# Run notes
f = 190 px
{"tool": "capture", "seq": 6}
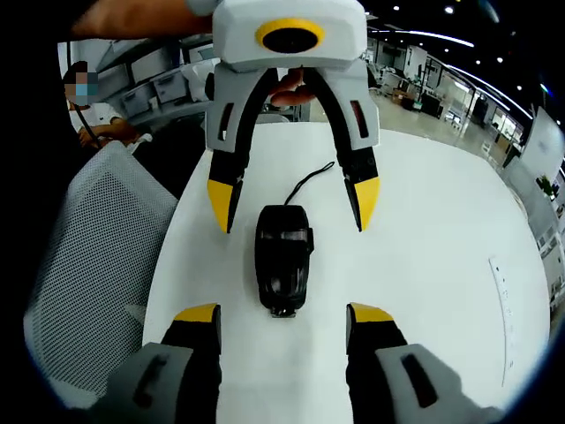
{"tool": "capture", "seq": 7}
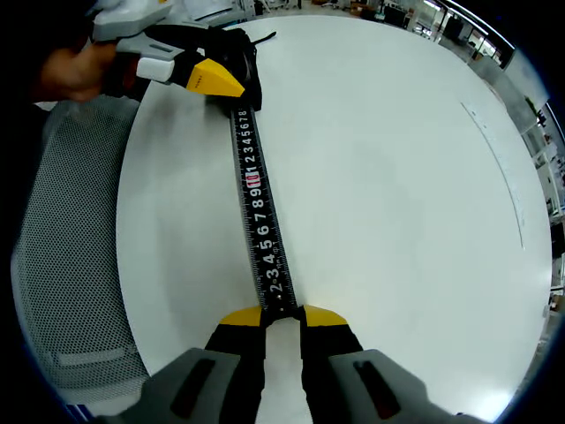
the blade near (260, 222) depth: 12.6 cm.
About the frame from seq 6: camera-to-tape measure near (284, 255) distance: 14.1 cm.
